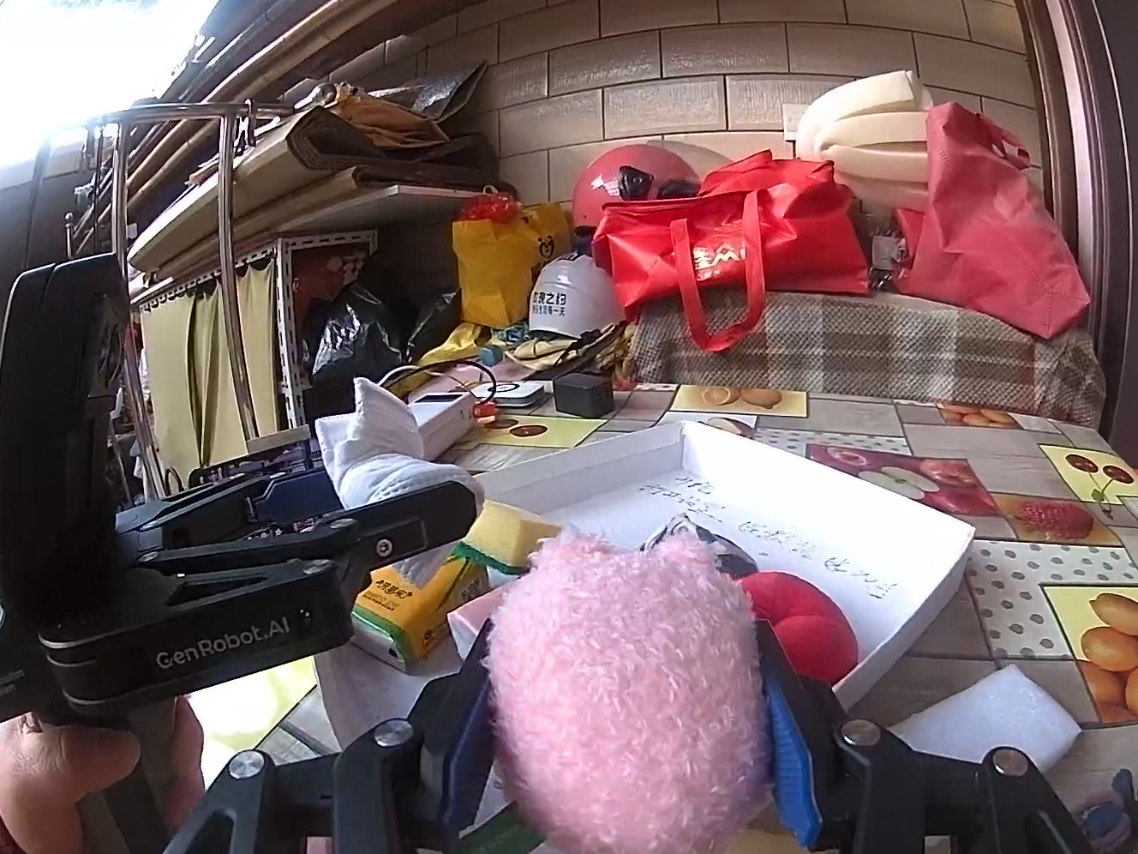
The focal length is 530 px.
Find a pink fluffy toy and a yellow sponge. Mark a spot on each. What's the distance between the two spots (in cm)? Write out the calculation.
Pink fluffy toy: pixel (625, 682), depth ≈ 8.6 cm
Yellow sponge: pixel (506, 534), depth ≈ 24.8 cm
Difference in the image plane ≈ 5.9 cm
Depth difference = 24.8 - 8.6 = 16.2 cm
Total distance = sqrt(difference in the image plane^2 + depth difference^2) = sqrt(5.9^2 + 16.2^2) = 17.2 cm
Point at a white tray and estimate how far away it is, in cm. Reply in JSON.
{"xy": [888, 557], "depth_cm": 28.2}
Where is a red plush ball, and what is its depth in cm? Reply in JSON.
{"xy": [816, 639], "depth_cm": 17.5}
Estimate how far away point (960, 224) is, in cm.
54.5
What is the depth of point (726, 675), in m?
0.09
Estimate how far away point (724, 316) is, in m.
0.72
